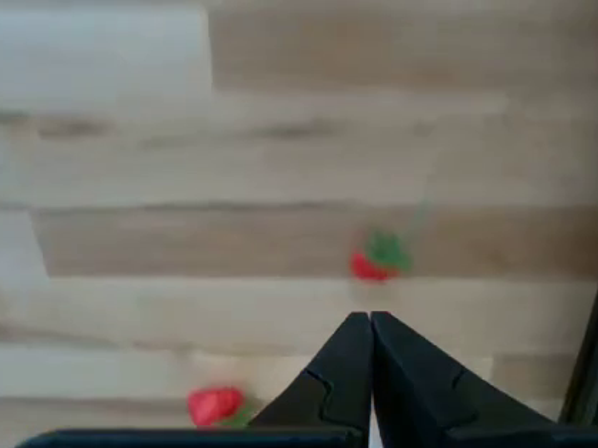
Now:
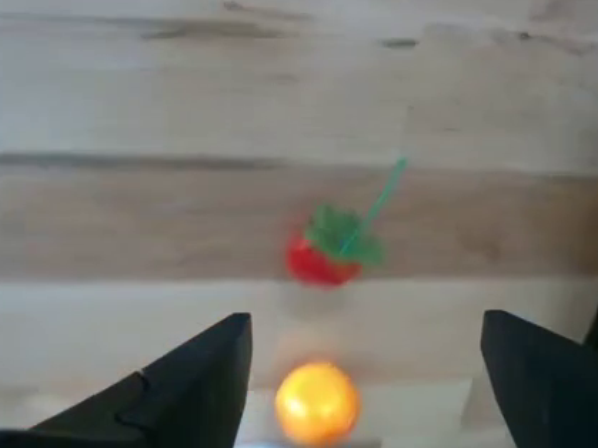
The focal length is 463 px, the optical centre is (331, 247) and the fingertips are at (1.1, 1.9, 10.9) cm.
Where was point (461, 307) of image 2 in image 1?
[480, 300]
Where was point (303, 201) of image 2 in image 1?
[360, 228]
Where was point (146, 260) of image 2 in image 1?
[263, 265]
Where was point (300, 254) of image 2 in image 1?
[357, 261]
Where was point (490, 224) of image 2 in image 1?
[496, 242]
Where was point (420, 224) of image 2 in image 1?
[442, 242]
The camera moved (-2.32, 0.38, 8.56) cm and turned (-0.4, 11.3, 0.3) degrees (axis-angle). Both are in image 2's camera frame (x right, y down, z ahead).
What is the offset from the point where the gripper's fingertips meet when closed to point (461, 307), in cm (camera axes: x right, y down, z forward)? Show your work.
Match in image 1: (480, 300)
Lens distortion: small
With the camera's turn undone = (480, 300) rotated by (0.4, -11.3, -0.3) degrees = (384, 294)
Shift in x = 384 - 461 = -77 px
Pixels from centre = 384 - 331 = 53 px
Depth = (focal length × move right - pixels from centre × move ahead) / shift = (463 × (-2.32) - 53 × 8.56) / (-77) = (-1074.16 - 453.68) / (-77) = -1527.84 / (-77) = 19.8 cm
Right of the camera = (x - centre x) × depth / focal length = (461 - 331) × 19.8 / 463 = 5.6 cm
Down from the camera = (y - centre y) × depth / focal length = (307 - 247) × 19.8 / 463 = 2.6 cm
Offset = (right, down, depth) - fingertips = (5.6, 2.6, 19.8) - (1.1, 1.9, 10.9) = (4.5, 0.7, 8.9) cm
Between the fingers? no
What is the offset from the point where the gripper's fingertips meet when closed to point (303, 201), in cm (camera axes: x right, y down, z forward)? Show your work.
Match in image 1: (360, 228)
Lens distortion: small
With the camera's turn undone = (360, 228) rotated by (0.4, -11.3, -0.3) degrees = (268, 225)
Shift in x = 268 - 303 = -35 px
Pixels from centre = 268 - 331 = -63 px
Depth = (focal length × move right - pixels from centre × move ahead) / shift = (463 × (-2.32) - (-63) × 8.56) / (-35) = (-1074.16 - (-539.28)) / (-35) = -534.88 / (-35) = 15.3 cm
Right of the camera = (x - centre x) × depth / focal length = (303 - 331) × 15.3 / 463 = -0.9 cm
Down from the camera = (y - centre y) × depth / focal length = (201 - 247) × 15.3 / 463 = -1.5 cm
Offset = (right, down, depth) - fingertips = (-0.9, -1.5, 15.3) - (1.1, 1.9, 10.9) = (-2.0, -3.4, 4.4) cm
Between the fingers? no
